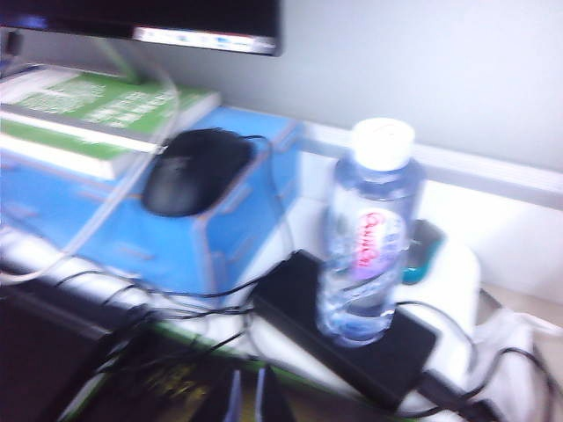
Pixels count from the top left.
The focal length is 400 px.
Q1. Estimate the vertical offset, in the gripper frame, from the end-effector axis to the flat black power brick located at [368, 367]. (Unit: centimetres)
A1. Down by 19.1 centimeters.

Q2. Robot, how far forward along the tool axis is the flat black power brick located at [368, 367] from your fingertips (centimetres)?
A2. ~14.5 centimeters.

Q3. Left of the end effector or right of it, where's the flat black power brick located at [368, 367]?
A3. Right.

